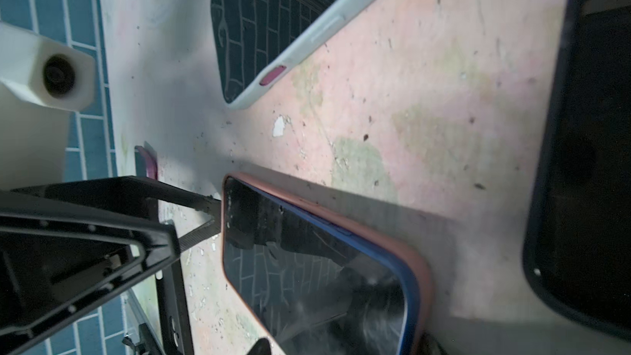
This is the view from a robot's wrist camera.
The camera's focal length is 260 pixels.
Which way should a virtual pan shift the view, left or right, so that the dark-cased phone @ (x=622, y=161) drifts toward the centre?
right
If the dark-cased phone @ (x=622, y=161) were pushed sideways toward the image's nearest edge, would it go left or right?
right
